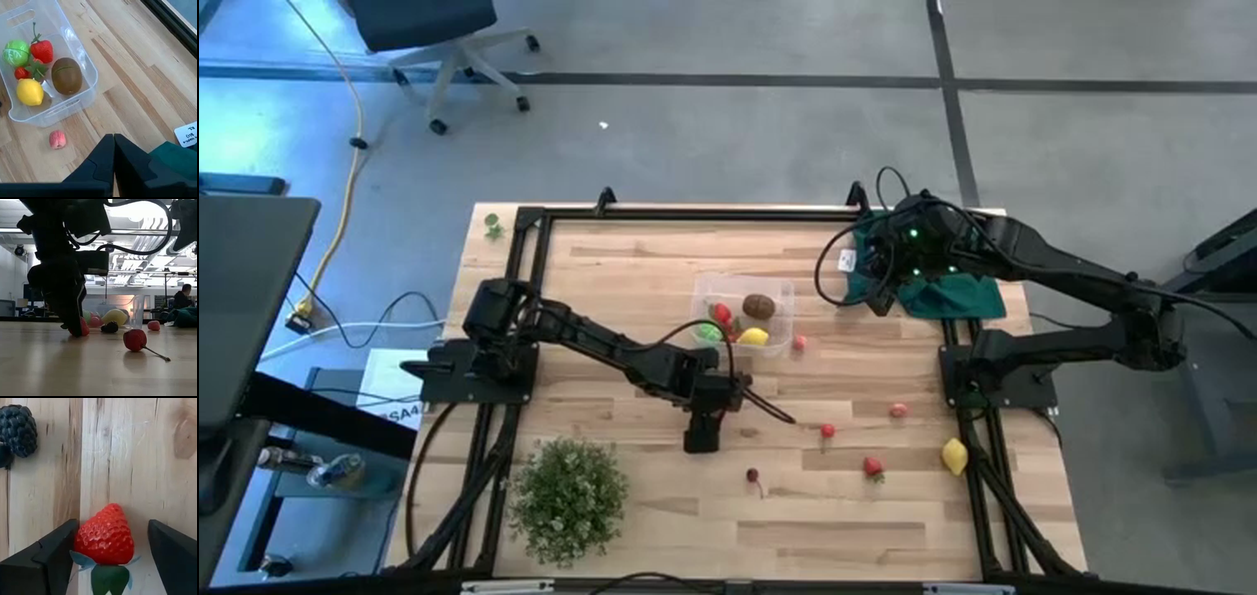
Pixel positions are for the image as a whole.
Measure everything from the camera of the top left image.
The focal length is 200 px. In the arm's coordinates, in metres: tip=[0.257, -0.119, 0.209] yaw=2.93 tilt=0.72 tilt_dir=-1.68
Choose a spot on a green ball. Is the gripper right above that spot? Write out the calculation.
Green ball: at (16, 52)
Where the gripper would land: (114, 168)
Offset right in the picture ~ -0.172 m
Offset up in the picture ~ 0.199 m
Picture right, in the arm's axes = (cos(yaw), sin(yaw)) = (cos(2.93), sin(2.93)) = (-0.978, 0.210)
Picture up, in the arm's axes = (-sin(yaw), cos(yaw)) = (-0.210, -0.978)
Move = offset right * picture right + offset up * picture up = -0.172 * (-0.978, 0.210) + 0.199 * (-0.210, -0.978) = (0.126, -0.231) m
Target = tip + move = (0.257, -0.119) + (0.126, -0.231) = (0.383, -0.350) m
Distance to move = sqrt(0.126**2 + (-0.231)**2) = 0.263 m
Lined up (within 0.02 m)? 0.263 >= 0.02, so no
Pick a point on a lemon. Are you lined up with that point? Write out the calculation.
Lemon: at (30, 92)
Where the gripper would land: (114, 168)
Offset right in the picture ~ -0.139 m
Offset up in the picture ~ 0.125 m
Picture right, in the arm's axes = (cos(yaw), sin(yaw)) = (cos(2.93), sin(2.93)) = (-0.978, 0.210)
Picture up, in the arm's axes = (-sin(yaw), cos(yaw)) = (-0.210, -0.978)
Move = offset right * picture right + offset up * picture up = -0.139 * (-0.978, 0.210) + 0.125 * (-0.210, -0.978) = (0.110, -0.151) m
Target = tip + move = (0.257, -0.119) + (0.110, -0.151) = (0.367, -0.270) m
Distance to move = sqrt(0.110**2 + (-0.151)**2) = 0.187 m
Lined up (within 0.02 m)? 0.187 >= 0.02, so no
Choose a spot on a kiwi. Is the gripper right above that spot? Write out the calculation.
Kiwi: at (66, 76)
Where the gripper would land: (114, 168)
Offset right in the picture ~ -0.077 m
Offset up in the picture ~ 0.148 m
Picture right, in the arm's axes = (cos(yaw), sin(yaw)) = (cos(2.93), sin(2.93)) = (-0.978, 0.210)
Picture up, in the arm's axes = (-sin(yaw), cos(yaw)) = (-0.210, -0.978)
Move = offset right * picture right + offset up * picture up = -0.077 * (-0.978, 0.210) + 0.148 * (-0.210, -0.978) = (0.044, -0.161) m
Target = tip + move = (0.257, -0.119) + (0.044, -0.161) = (0.301, -0.280) m
Distance to move = sqrt(0.044**2 + (-0.161)**2) = 0.167 m
Lined up (within 0.02 m)? 0.167 >= 0.02, so no
